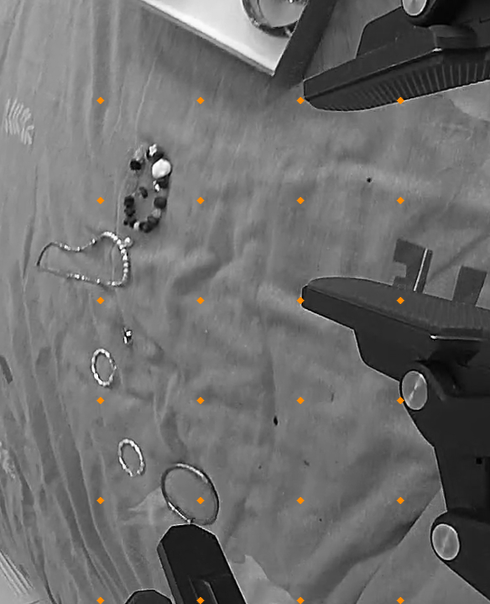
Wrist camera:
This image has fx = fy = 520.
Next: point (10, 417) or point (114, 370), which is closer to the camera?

Point (114, 370) is in front.

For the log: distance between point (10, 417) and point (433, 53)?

approx 76.4 centimeters

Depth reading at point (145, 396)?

Depth: 49.7 centimeters.

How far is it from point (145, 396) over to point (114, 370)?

Roughly 4.8 centimeters in a straight line.

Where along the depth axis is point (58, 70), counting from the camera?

52.3 centimeters from the camera.

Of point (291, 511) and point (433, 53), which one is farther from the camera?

Point (291, 511) is farther.

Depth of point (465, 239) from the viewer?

I'd say 28.9 centimeters.

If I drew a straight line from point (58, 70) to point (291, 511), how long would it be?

~52.0 centimeters

